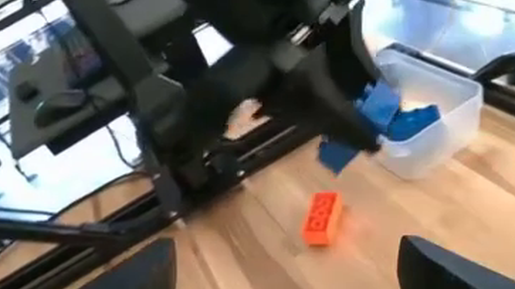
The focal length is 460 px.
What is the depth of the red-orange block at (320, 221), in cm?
55.2
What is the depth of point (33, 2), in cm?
289.1
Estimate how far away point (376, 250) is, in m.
0.493
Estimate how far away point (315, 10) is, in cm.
27.6
